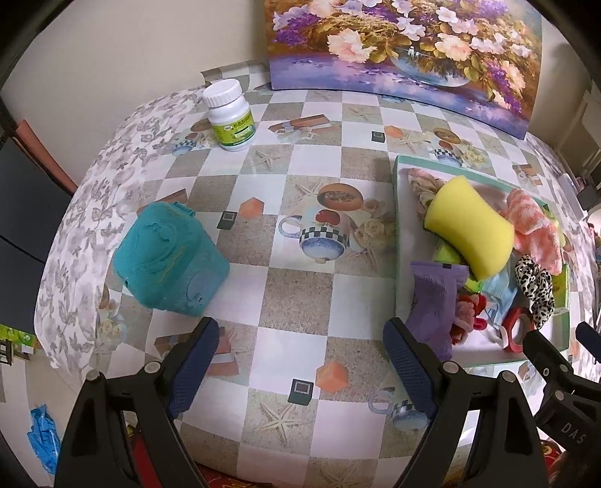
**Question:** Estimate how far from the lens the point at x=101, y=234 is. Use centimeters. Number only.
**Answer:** 28.5

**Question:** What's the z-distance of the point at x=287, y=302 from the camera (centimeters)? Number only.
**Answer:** 22.1

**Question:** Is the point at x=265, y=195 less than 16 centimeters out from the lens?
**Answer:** no

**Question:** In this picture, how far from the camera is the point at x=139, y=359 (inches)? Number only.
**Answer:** 8.1

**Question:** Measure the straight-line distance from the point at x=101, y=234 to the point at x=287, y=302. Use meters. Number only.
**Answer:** 0.345

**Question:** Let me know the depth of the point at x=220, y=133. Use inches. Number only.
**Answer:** 10.7

